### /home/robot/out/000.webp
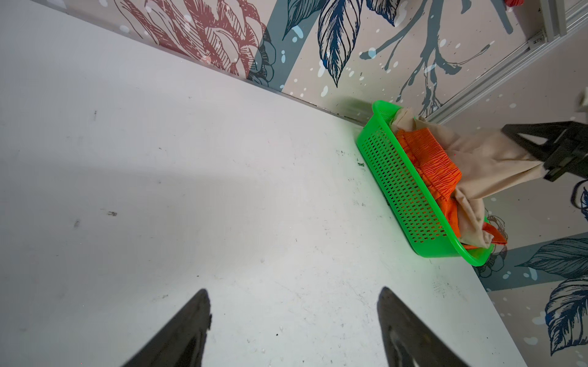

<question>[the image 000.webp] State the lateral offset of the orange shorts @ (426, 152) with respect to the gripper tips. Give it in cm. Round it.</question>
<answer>right: 27</answer>
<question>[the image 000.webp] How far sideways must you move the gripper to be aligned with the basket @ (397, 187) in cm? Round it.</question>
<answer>right: 23</answer>
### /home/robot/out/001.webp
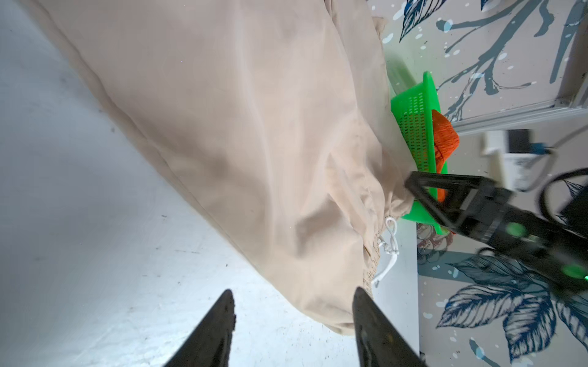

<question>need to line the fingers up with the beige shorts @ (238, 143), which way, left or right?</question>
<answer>left</answer>
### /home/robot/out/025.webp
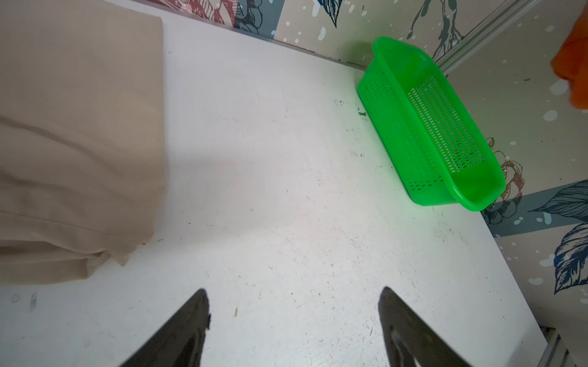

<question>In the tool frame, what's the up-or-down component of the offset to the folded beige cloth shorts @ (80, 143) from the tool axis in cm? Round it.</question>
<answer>up: 3</answer>
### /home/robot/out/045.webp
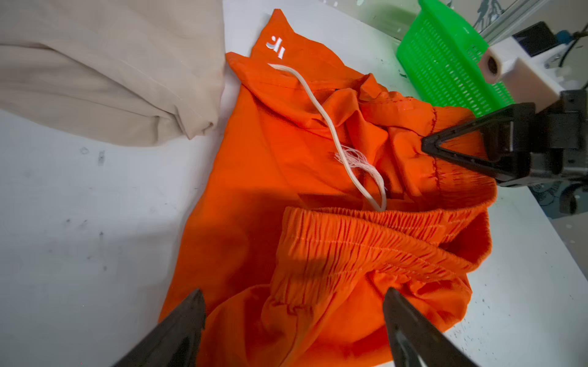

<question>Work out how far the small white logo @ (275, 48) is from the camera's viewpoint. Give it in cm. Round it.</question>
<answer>28</answer>
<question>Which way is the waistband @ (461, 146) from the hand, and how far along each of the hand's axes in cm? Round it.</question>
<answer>right: 19, then up: 2, then forward: 15</answer>
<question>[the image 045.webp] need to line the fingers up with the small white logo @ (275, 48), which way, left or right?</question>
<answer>left</answer>
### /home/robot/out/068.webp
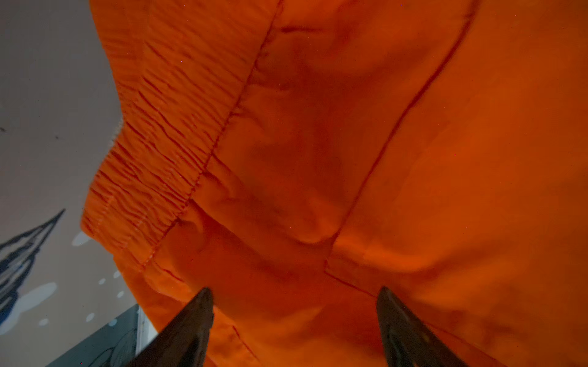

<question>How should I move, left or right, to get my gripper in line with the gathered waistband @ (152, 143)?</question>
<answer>left</answer>
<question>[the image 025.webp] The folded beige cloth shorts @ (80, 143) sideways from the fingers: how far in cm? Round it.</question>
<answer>left: 20</answer>
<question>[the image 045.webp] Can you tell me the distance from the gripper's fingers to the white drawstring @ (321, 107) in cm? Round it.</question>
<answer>19</answer>
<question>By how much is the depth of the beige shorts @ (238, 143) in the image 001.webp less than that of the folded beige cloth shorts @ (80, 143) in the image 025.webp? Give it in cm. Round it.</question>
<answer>4</answer>
